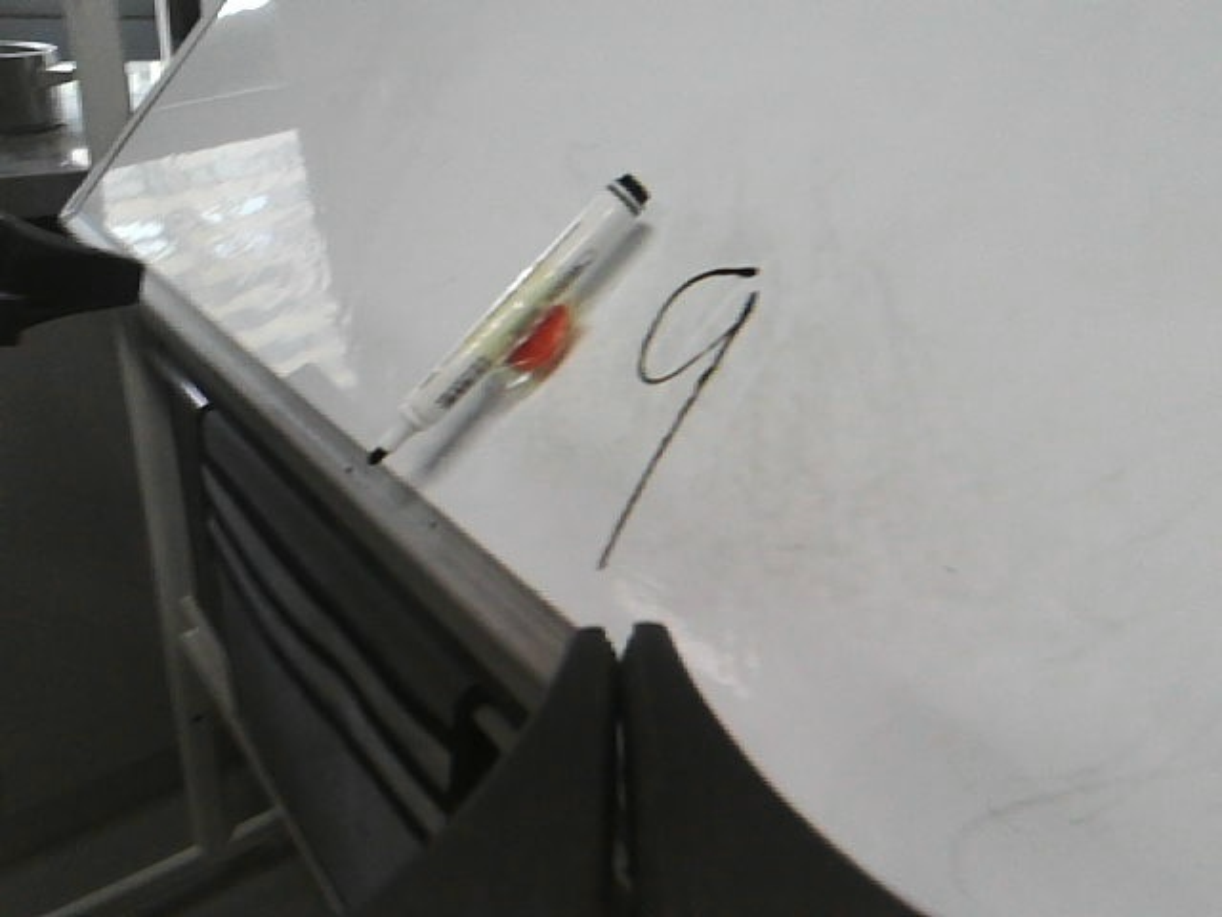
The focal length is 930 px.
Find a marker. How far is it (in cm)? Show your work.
Location: (604, 224)
Edge pixels: (368, 460), (642, 185)
Span in pixels = sqrt((642 - 368)**2 + (460 - 185)**2) = 388 px
Physical span ~ 14.0 cm
Distance = focal length * physical span / span in pixels = 930 * 14.0 / 388 = 33.6 cm
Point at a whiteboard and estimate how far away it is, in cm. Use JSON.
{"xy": [923, 533], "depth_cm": 23.9}
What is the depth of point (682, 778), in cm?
7.8
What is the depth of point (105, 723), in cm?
117.3
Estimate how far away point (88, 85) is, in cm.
75.6
